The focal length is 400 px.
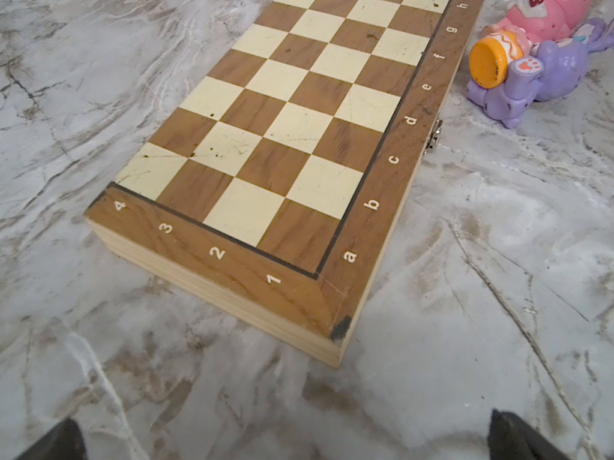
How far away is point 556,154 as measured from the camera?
0.721ft

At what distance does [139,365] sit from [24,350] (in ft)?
0.174

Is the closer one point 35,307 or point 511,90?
point 35,307

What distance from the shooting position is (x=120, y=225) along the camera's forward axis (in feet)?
0.546

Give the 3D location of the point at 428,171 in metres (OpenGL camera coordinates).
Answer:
(0.064, 0.029, -0.216)

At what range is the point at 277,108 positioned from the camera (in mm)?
201

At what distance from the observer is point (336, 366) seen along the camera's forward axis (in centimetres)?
16.1

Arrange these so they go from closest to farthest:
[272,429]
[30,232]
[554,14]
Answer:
[272,429] < [30,232] < [554,14]

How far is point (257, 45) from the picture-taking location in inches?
9.06

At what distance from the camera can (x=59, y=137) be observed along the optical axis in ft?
0.783

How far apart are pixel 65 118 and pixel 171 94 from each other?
0.068m

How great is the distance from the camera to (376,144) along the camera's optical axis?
0.186 meters

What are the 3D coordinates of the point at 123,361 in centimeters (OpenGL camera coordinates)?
(-7.7, -5.1, -16.8)

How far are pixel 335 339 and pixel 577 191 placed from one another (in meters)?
0.151

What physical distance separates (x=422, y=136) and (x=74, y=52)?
0.843 ft

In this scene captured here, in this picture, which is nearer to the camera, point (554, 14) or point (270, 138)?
point (270, 138)

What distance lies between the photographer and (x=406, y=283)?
0.605 feet

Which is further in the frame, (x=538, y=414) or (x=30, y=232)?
(x=30, y=232)

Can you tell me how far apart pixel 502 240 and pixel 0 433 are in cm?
22.5

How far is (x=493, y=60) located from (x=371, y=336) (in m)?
0.148

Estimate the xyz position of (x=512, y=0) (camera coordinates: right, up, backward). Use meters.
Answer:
(0.152, 0.160, -0.300)

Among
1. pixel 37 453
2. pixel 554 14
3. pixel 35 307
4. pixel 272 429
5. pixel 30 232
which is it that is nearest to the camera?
pixel 37 453

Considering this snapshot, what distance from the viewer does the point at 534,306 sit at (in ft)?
0.582
